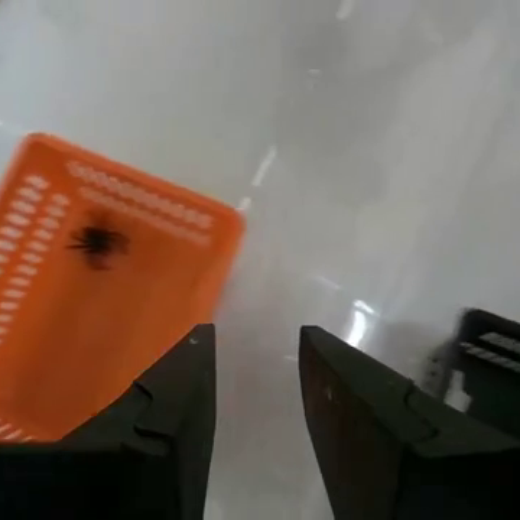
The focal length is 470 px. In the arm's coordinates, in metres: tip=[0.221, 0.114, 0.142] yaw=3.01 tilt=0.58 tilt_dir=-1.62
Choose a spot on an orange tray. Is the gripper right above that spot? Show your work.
Orange tray: at (10, 340)
Going straight down, the gripper lands at: (250, 360)
Error right in the image ≈ -0.127 m
Error up in the image ≈ 0.010 m
Image right, in the arm's axes = (cos(yaw), sin(yaw)) = (cos(3.01), sin(3.01)) = (-0.991, 0.131)
Image up, in the arm's axes = (-sin(yaw), cos(yaw)) = (-0.131, -0.991)
Move = error right × image right + error up × image up = -0.127 × (-0.991, 0.131) + 0.010 × (-0.131, -0.991) = (0.125, -0.027) m
Goal = tip + move = (0.221, 0.114) + (0.125, -0.027) = (0.346, 0.087) m
Length of the move = √(0.125² + (-0.027)²) = 0.128 m
Lined up (within 0.02 m)? 0.128 ≥ 0.02, so no
